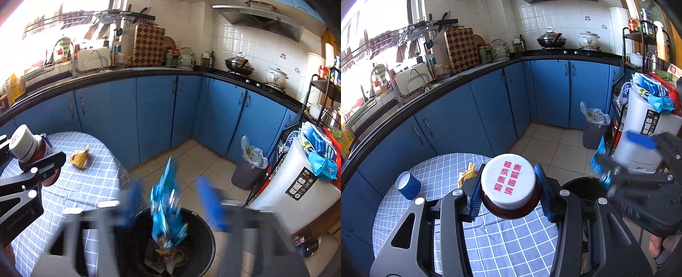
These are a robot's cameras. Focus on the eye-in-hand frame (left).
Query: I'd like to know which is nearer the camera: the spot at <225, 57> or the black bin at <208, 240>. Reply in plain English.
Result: It's the black bin at <208, 240>.
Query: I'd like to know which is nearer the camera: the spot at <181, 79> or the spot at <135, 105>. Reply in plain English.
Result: It's the spot at <135, 105>.
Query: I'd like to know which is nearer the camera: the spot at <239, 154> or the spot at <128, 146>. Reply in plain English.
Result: It's the spot at <128, 146>.
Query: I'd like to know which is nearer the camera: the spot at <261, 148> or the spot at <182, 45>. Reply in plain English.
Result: It's the spot at <261, 148>.
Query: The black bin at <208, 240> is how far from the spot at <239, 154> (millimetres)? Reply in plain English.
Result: Best guess: 1085 mm.
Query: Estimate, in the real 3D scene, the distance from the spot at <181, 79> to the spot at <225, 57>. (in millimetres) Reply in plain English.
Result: Straight line: 912 mm.
